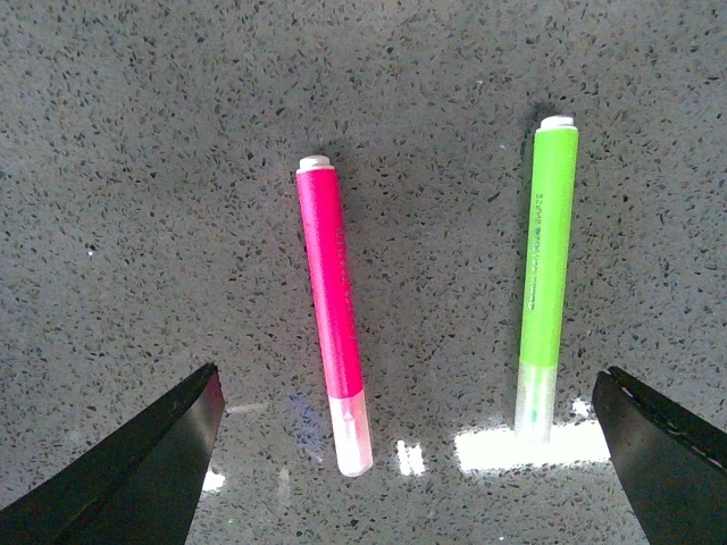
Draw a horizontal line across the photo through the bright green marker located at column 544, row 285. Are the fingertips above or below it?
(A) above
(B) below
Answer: (B)
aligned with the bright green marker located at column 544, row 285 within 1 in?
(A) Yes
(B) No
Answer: (B)
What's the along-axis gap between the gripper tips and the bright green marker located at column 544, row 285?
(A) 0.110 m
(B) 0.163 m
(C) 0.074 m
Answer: (C)
